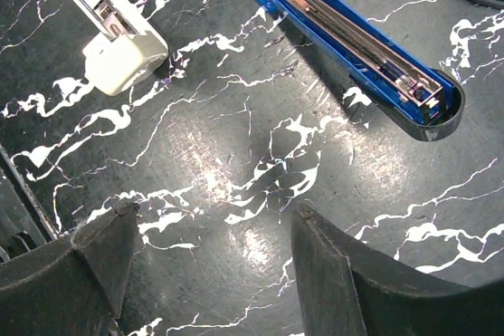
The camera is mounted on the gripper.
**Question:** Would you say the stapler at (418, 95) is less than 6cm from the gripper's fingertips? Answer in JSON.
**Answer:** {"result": false}

